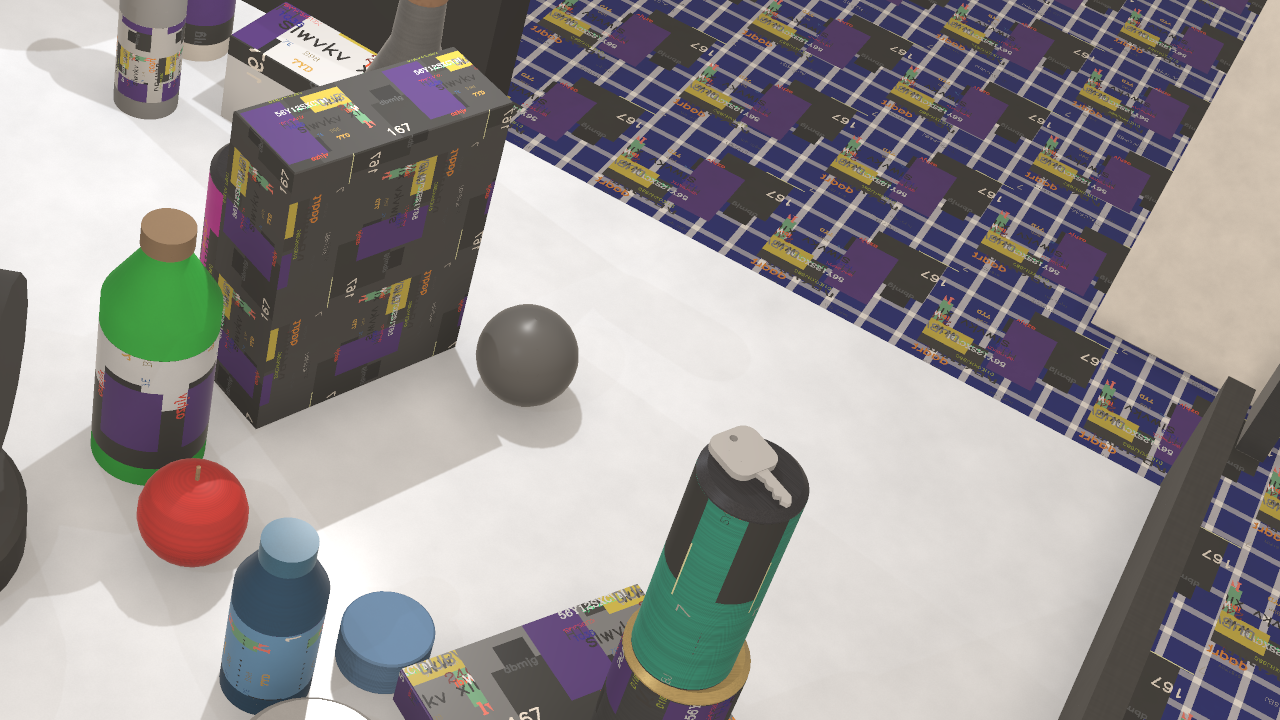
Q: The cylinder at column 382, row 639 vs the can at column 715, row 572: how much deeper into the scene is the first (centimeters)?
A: 19.6 cm
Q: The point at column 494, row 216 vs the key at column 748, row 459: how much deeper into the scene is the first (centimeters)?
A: 53.0 cm
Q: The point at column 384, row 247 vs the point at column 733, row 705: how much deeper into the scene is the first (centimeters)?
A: 19.4 cm
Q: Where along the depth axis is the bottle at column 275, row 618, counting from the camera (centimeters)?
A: 99.6 cm
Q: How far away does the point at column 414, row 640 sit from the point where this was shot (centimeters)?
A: 107.9 cm
